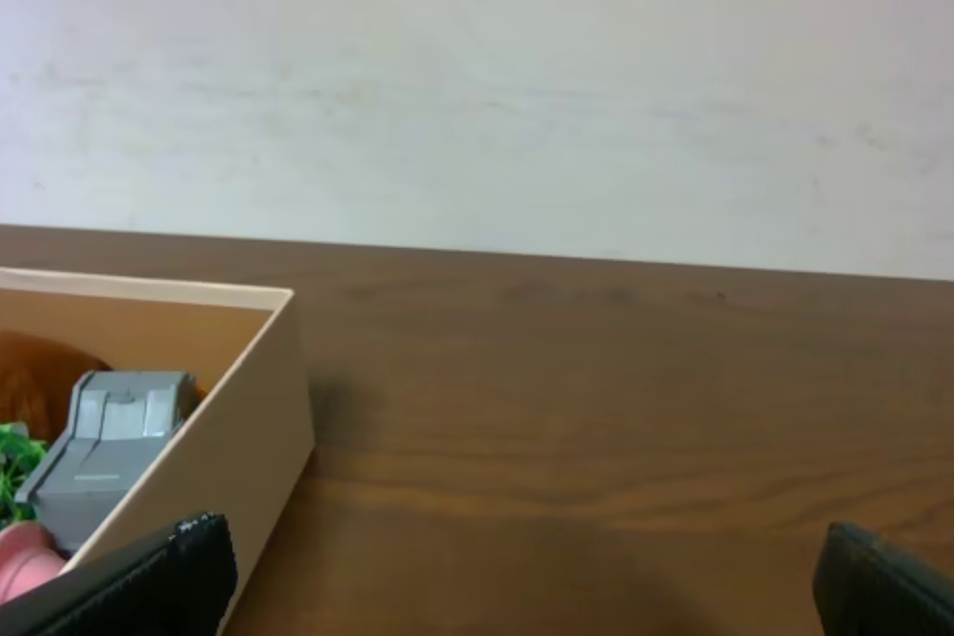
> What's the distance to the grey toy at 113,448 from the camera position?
From the lens, the grey toy at 113,448 is about 258 millimetres away.
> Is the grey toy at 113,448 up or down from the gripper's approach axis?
In the gripper frame, the vertical direction toward the grey toy at 113,448 is down.
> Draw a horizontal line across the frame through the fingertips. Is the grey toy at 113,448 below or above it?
In the frame, the grey toy at 113,448 is above the fingertips.
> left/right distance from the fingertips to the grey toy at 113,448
Measured left/right from the fingertips, the grey toy at 113,448 sits 171 millimetres to the left.
